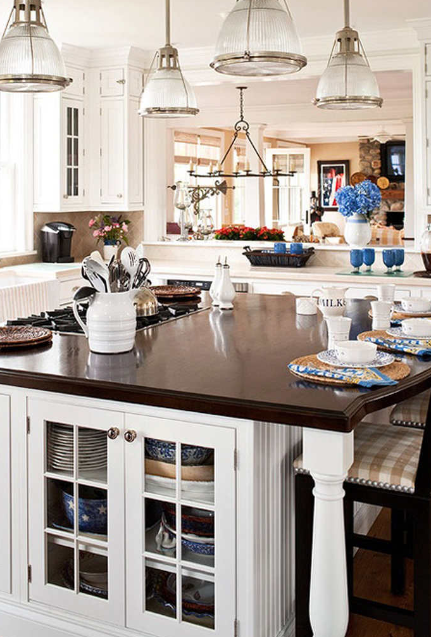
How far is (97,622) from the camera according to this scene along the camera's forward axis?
2.46m

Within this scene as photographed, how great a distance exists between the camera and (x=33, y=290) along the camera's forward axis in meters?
5.16

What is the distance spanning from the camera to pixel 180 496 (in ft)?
7.50

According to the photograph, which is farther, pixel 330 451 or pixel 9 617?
pixel 9 617

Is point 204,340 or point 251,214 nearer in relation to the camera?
point 204,340

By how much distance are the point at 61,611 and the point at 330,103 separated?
245 cm

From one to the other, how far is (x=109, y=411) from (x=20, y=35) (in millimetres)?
1427

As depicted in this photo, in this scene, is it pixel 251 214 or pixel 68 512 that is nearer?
pixel 68 512

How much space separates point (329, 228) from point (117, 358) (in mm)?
10076

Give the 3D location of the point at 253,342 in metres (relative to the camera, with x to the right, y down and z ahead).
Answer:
(0.15, 0.09, 2.99)

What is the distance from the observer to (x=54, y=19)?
5.19 metres

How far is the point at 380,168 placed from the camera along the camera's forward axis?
1554 cm

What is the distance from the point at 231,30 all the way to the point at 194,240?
441 centimetres

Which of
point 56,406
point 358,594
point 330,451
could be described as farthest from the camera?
point 358,594

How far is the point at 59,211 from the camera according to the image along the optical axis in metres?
6.13

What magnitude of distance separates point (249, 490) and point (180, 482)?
223mm

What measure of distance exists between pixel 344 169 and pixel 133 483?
14402mm

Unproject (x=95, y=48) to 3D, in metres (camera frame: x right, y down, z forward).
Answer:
(-0.96, -2.16, 6.15)

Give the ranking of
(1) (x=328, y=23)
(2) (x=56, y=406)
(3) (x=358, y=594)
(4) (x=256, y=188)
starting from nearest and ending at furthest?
(2) (x=56, y=406) → (3) (x=358, y=594) → (1) (x=328, y=23) → (4) (x=256, y=188)

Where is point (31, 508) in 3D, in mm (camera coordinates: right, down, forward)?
(-596, 614, 2522)

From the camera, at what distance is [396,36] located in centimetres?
566

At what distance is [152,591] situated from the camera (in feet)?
7.81

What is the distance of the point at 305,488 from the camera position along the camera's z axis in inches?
91.0
